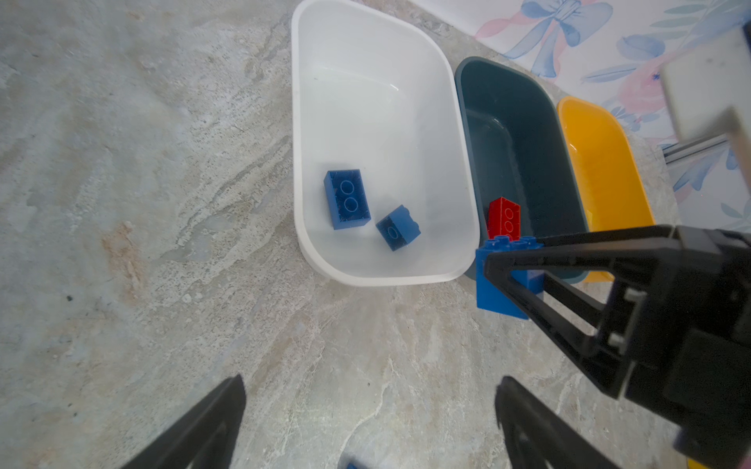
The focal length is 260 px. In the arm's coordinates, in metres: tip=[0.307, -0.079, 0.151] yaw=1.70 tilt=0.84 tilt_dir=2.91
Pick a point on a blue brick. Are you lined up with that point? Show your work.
Blue brick: pixel (491, 300)
Where the gripper would land if it went straight down: (304, 355)
Offset right in the picture ≈ 0.106 m
Offset up in the picture ≈ 0.037 m
Picture right, in the arm's axes = (cos(yaw), sin(yaw)) = (cos(1.70), sin(1.70)) = (-0.129, 0.992)
Picture up, in the arm's axes = (-sin(yaw), cos(yaw)) = (-0.992, -0.129)
Move = offset right × picture right + offset up × picture up = 0.106 × (-0.129, 0.992) + 0.037 × (-0.992, -0.129) = (-0.050, 0.100) m
Goal = tip + move = (0.307, -0.079) + (-0.050, 0.100) = (0.257, 0.021) m
Distance to move = √((-0.050)² + 0.100²) = 0.112 m
Lined up (within 0.02 m)? 0.112 ≥ 0.02, so no
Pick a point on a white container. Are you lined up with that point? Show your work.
White container: pixel (376, 114)
Where the gripper would land if it went straight down: (304, 355)
Offset right in the picture ≈ 0.064 m
Offset up in the picture ≈ 0.240 m
Picture right, in the arm's axes = (cos(yaw), sin(yaw)) = (cos(1.70), sin(1.70)) = (-0.129, 0.992)
Picture up, in the arm's axes = (-sin(yaw), cos(yaw)) = (-0.992, -0.129)
Move = offset right × picture right + offset up × picture up = 0.064 × (-0.129, 0.992) + 0.240 × (-0.992, -0.129) = (-0.246, 0.033) m
Goal = tip + move = (0.307, -0.079) + (-0.246, 0.033) = (0.061, -0.046) m
Distance to move = √((-0.246)² + 0.033²) = 0.248 m
Lined up (within 0.02 m)? 0.248 ≥ 0.02, so no
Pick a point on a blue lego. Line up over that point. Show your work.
Blue lego: pixel (342, 183)
Where the gripper would land if it went straight down: (304, 355)
Offset right in the picture ≈ 0.021 m
Offset up in the picture ≈ 0.140 m
Picture right, in the arm's axes = (cos(yaw), sin(yaw)) = (cos(1.70), sin(1.70)) = (-0.129, 0.992)
Picture up, in the arm's axes = (-sin(yaw), cos(yaw)) = (-0.992, -0.129)
Move = offset right × picture right + offset up × picture up = 0.021 × (-0.129, 0.992) + 0.140 × (-0.992, -0.129) = (-0.142, 0.003) m
Goal = tip + move = (0.307, -0.079) + (-0.142, 0.003) = (0.165, -0.076) m
Distance to move = √((-0.142)² + 0.003²) = 0.142 m
Already lined up (within 0.02 m)? 0.142 ≥ 0.02, so no
